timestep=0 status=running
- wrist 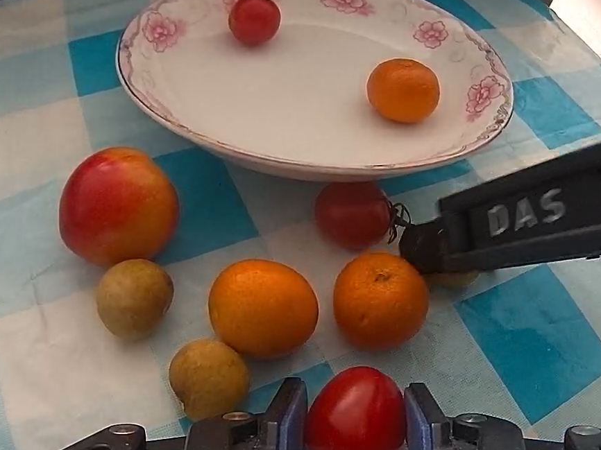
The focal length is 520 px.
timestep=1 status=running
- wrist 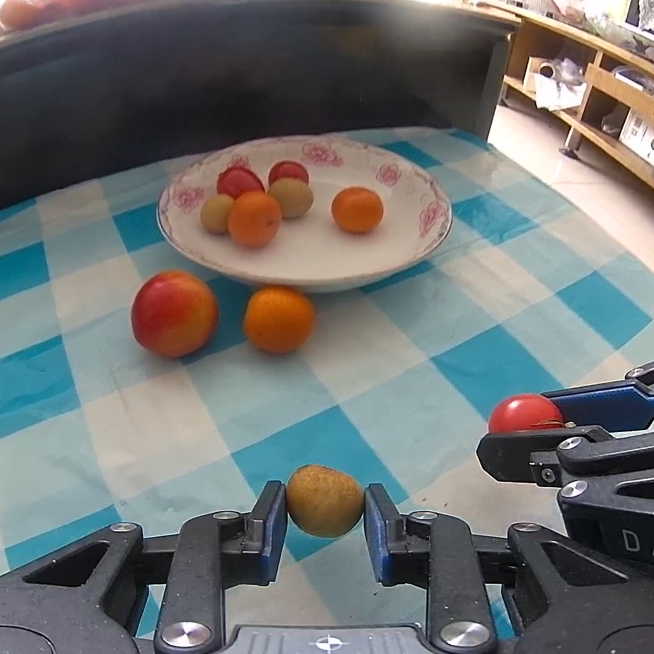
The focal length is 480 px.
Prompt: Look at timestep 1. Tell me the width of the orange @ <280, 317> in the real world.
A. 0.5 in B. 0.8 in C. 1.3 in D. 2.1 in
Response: C

